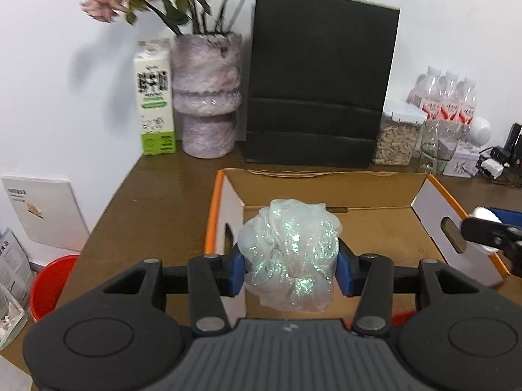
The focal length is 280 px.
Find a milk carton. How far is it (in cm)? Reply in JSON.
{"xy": [154, 100], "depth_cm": 46.7}
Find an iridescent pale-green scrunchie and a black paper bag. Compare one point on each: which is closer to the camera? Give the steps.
Iridescent pale-green scrunchie: pixel (290, 254), depth ≈ 12.3 cm
Black paper bag: pixel (320, 85), depth ≈ 47.2 cm
Depths: 12.3 < 47.2
Answer: iridescent pale-green scrunchie
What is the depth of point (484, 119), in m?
0.600
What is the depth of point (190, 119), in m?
0.489
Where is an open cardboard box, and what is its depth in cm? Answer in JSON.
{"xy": [367, 224], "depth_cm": 40.4}
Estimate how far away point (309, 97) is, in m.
0.484
